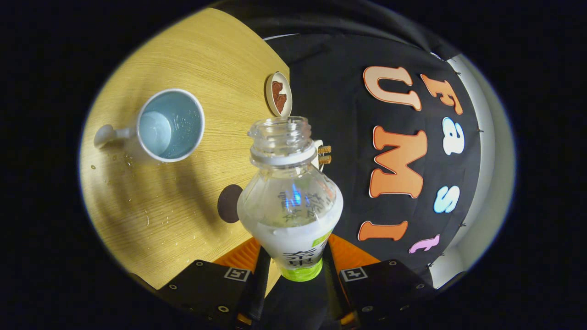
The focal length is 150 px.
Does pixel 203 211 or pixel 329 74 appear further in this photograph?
pixel 329 74

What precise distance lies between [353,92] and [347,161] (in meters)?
0.383

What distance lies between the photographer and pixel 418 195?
1.826ft

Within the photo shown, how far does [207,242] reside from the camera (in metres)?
0.225

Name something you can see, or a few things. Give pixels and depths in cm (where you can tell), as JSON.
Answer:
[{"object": "table", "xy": [192, 55]}, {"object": "plain white wall", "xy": [486, 137]}, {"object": "small round dish", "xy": [285, 106], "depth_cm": 57.6}]

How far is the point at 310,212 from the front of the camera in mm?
71

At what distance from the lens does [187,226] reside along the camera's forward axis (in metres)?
0.186

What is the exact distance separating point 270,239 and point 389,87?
83.5cm

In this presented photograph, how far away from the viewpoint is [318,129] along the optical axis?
658mm

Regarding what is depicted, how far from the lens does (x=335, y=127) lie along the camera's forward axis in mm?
637

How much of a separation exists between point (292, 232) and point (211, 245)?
0.275 m

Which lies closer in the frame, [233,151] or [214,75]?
[214,75]

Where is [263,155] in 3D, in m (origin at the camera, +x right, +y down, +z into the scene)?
(-0.016, -0.009, 0.069)

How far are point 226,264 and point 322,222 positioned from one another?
0.254ft

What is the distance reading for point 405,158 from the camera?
559mm

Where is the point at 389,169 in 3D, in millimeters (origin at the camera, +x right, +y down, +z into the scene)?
(413, -9, 587)

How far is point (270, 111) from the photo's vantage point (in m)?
0.532

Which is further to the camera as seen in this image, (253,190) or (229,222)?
(229,222)
